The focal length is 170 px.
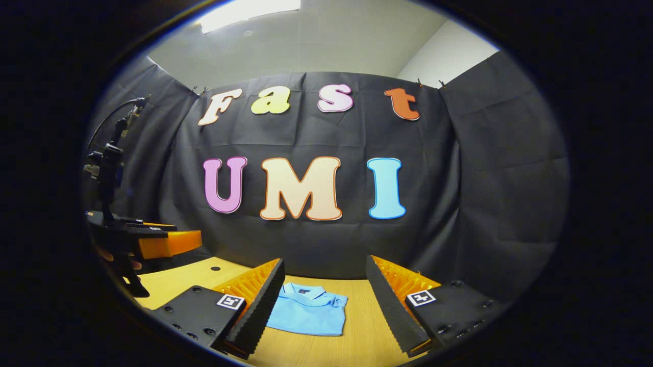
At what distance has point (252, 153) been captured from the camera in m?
0.741

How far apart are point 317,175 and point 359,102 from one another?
56.6 cm

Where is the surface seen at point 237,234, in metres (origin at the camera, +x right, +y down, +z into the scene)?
(-0.448, 0.267, 0.697)

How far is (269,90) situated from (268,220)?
2.879ft

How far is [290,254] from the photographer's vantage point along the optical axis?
674 mm

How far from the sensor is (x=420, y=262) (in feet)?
2.142

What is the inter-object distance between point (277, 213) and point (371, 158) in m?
0.515

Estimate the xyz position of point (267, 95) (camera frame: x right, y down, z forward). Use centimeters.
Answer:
(-37.1, -65.4, 81.3)

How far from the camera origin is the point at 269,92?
0.815 meters

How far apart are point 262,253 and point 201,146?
2.491 feet

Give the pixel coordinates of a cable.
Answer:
(104,121)

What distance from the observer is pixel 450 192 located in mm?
694

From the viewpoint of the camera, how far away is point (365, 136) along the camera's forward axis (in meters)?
0.774

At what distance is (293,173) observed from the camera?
27.70 inches

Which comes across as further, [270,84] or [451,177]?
[270,84]

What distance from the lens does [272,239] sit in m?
0.682

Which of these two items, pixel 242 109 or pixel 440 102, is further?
pixel 440 102

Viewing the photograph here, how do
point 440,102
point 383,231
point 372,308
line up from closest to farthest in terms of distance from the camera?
1. point 372,308
2. point 383,231
3. point 440,102
